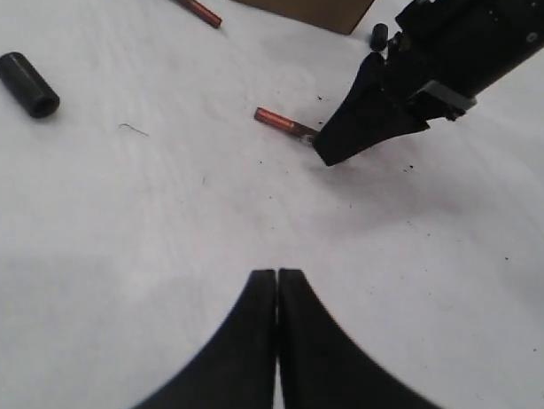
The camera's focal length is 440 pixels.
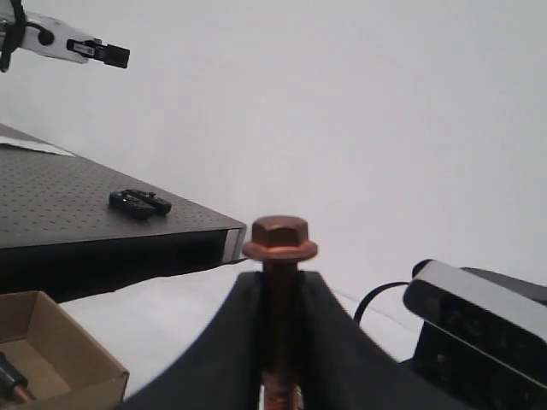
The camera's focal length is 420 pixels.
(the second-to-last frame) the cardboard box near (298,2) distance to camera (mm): 414
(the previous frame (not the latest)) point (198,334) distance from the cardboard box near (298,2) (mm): 331
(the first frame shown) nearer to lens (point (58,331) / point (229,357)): point (229,357)
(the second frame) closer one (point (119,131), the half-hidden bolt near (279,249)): half-hidden bolt near (279,249)
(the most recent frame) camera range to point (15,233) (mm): 520
